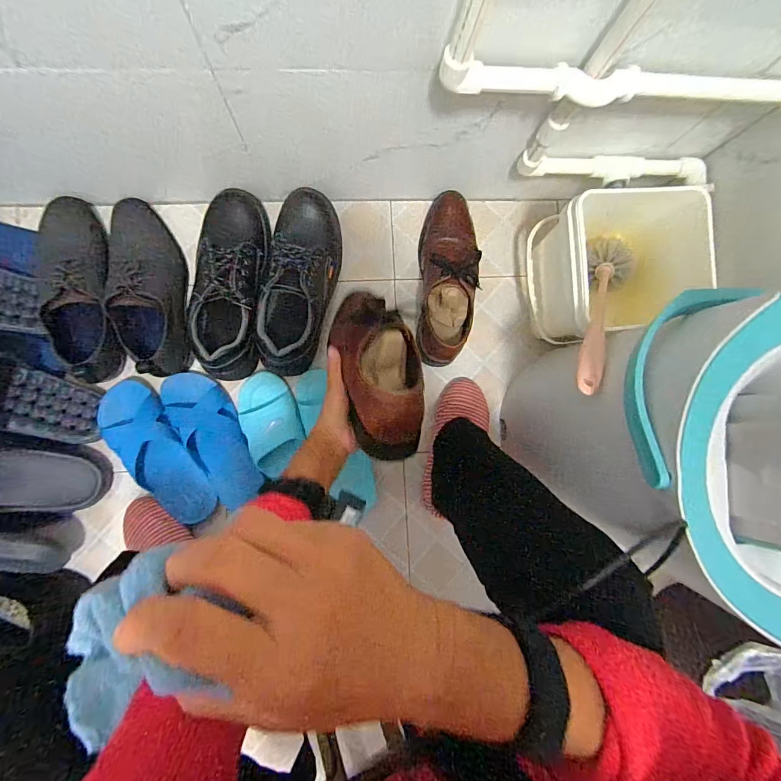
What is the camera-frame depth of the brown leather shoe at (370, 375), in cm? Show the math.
Edges: (355, 290), (404, 460)
Actual span across the line of sight ≈ 21.7 cm
Span in pixels = √((404 - 355)² + (460 - 290)²) = 177 px
Focal length ≈ 410 px
Depth = focal length · actual span / span in pixels = 410 · 21.7 / 177 = 50.3 cm
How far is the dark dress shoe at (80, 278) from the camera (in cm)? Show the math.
Edges: (61, 196), (90, 383)
Actual span across the line of sight ≈ 27.5 cm
Span in pixels = √((90 - 61)² + (383 - 196)²) = 189 px
Depth = focal length · actual span / span in pixels = 410 · 27.5 / 189 = 59.7 cm
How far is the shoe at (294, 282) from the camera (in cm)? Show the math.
Edges: (319, 191), (280, 376)
Actual span across the line of sight ≈ 28.9 cm
Span in pixels = √((319 - 280)² + (376 - 191)²) = 189 px
Depth = focal length · actual span / span in pixels = 410 · 28.9 / 189 = 62.7 cm
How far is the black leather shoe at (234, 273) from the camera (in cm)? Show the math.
Edges: (238, 188), (218, 380)
Actual span across the line of sight ≈ 29.1 cm
Span in pixels = √((238 - 218)² + (380 - 188)²) = 193 px
Depth = focal length · actual span / span in pixels = 410 · 29.1 / 193 = 61.8 cm
